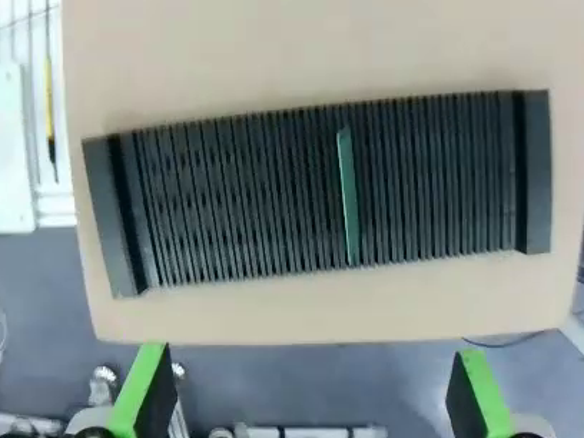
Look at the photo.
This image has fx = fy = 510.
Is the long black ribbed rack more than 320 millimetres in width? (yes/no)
No.
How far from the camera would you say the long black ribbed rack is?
526 millimetres.
